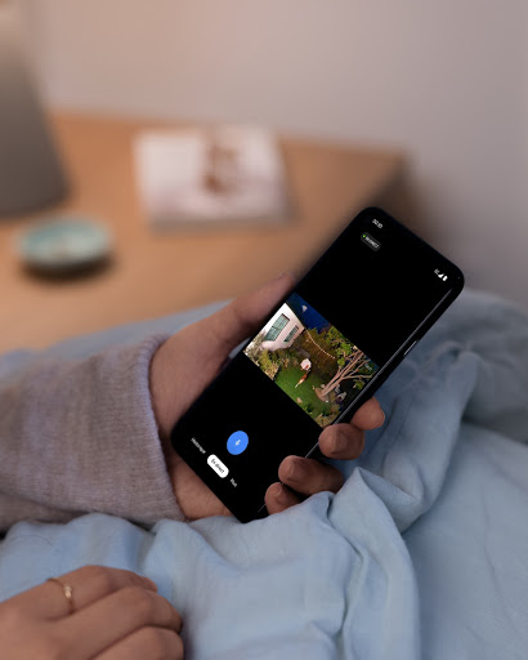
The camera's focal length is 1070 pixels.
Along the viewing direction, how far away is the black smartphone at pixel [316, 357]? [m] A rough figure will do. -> 0.49 m
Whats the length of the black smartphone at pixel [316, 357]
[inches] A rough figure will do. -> 6 in
